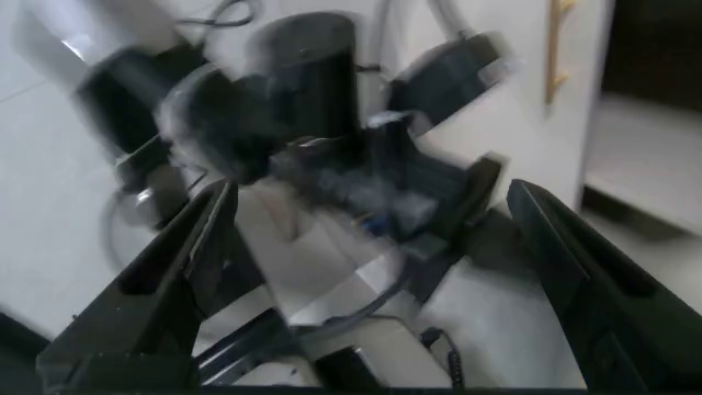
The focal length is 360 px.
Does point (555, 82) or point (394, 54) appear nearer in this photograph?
point (555, 82)

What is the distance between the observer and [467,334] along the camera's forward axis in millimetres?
832

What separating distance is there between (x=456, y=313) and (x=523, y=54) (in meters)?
0.624

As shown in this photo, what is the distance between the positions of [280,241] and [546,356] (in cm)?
65.3

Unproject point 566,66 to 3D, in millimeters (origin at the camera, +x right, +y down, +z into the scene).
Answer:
(265, -159, 435)

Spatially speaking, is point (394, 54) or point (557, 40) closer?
point (557, 40)

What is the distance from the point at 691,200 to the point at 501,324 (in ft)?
1.548

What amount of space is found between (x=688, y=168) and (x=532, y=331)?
1.484ft

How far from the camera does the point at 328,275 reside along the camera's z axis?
1.031 meters

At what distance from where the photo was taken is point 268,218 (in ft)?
2.836

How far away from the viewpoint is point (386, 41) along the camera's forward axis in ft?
2.364

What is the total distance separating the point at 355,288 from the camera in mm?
1027

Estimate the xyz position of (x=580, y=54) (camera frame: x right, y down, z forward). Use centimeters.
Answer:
(26.8, -16.5, 41.2)

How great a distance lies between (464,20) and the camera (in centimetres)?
52.2

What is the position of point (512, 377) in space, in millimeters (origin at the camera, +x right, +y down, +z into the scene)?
(338, 377, 739)

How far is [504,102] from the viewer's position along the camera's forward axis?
565 millimetres

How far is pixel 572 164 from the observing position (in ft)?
1.737

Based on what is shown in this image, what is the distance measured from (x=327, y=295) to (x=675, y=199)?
807mm

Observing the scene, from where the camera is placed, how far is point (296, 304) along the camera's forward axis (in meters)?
1.047

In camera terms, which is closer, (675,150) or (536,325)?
(675,150)

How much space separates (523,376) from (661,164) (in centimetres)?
48.3
